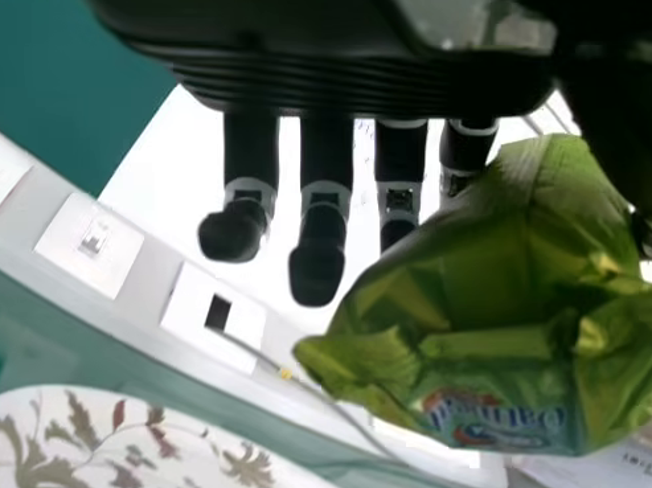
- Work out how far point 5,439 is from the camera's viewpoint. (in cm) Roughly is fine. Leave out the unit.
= 17
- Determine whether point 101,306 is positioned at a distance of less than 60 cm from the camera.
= Yep
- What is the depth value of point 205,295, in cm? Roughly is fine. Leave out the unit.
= 46
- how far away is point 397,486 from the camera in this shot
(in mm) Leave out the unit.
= 500
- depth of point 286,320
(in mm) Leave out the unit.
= 514
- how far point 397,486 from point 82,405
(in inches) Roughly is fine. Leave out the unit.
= 15
